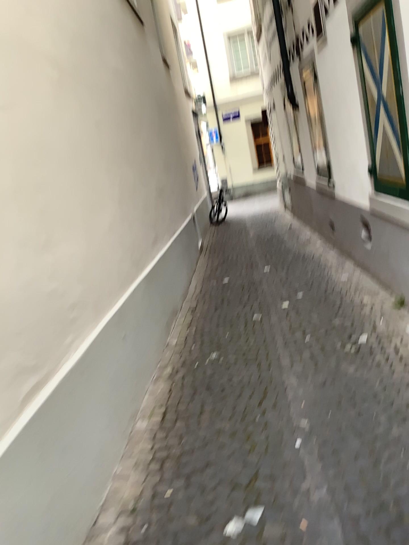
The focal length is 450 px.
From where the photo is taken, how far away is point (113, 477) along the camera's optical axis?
92.2 inches

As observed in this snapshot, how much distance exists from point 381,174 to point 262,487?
9.18ft

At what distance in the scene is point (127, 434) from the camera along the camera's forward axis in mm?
2711

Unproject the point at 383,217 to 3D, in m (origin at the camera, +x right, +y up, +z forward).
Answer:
(1.62, 0.49, 4.14)

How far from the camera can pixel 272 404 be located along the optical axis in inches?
112

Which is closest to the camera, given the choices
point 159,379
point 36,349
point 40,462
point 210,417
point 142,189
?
point 40,462

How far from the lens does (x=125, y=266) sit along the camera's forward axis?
11.2ft

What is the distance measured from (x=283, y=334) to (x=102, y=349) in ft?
6.06

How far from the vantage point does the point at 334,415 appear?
8.51 feet

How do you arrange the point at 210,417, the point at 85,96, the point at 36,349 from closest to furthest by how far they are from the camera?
the point at 36,349, the point at 210,417, the point at 85,96

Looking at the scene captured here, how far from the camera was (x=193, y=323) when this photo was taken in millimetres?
4570

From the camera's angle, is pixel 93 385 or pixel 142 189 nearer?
pixel 93 385

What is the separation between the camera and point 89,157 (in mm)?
2969

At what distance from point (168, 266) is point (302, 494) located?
9.65 feet

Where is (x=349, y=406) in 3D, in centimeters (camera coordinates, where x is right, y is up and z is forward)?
(84, -79, 265)

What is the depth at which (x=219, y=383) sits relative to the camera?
127 inches

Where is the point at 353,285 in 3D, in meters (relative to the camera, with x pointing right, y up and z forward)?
(1.56, -0.15, 4.77)

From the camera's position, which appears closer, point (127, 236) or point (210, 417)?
point (210, 417)

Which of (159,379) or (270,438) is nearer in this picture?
(270,438)

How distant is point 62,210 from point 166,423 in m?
1.42

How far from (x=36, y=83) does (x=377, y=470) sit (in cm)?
250

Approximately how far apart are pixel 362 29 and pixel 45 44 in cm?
254

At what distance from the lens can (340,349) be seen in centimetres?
340
